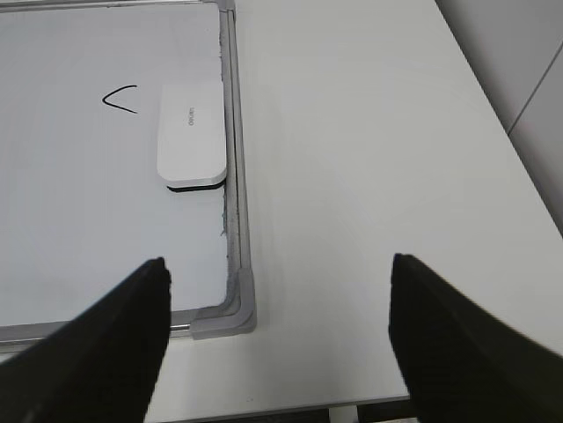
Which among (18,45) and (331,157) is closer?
(331,157)

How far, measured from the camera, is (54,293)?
0.345m

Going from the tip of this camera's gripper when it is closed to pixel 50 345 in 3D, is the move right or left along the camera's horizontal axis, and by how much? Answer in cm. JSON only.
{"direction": "left", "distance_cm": 4.1}

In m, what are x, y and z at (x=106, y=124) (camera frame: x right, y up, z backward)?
(-0.189, 0.075, -0.464)

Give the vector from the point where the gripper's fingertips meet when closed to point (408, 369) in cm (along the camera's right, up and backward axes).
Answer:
(3.2, -1.7, 1.5)

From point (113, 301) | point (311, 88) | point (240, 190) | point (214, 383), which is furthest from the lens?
point (311, 88)

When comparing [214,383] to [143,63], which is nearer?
[214,383]

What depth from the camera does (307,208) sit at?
409 millimetres

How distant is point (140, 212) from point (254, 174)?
0.115 metres

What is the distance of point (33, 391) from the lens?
6.4 cm

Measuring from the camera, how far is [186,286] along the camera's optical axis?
0.347 meters

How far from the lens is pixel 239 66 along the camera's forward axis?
1.755 ft

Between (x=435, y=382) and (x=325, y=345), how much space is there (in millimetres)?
254

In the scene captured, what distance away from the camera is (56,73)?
1.691 ft

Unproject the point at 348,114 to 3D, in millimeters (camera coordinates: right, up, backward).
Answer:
(73, 91, -486)

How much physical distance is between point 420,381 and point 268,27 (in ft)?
1.824

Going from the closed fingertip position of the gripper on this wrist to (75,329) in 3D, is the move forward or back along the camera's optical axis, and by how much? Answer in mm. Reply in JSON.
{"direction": "back", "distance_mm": 38}

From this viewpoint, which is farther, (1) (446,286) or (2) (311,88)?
(2) (311,88)

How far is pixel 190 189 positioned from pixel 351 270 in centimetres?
16.3

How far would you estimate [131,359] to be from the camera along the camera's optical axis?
9.3cm

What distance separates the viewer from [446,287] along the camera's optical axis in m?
0.098

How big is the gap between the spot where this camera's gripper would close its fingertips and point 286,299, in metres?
0.242

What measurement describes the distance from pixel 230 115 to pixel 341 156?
0.130 metres

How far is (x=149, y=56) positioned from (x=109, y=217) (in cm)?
24.1

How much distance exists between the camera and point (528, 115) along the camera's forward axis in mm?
471

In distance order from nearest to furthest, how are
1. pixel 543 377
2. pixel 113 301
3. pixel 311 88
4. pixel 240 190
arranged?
pixel 543 377 → pixel 113 301 → pixel 240 190 → pixel 311 88

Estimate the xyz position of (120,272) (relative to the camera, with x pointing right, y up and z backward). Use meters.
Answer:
(-0.133, -0.063, -0.356)
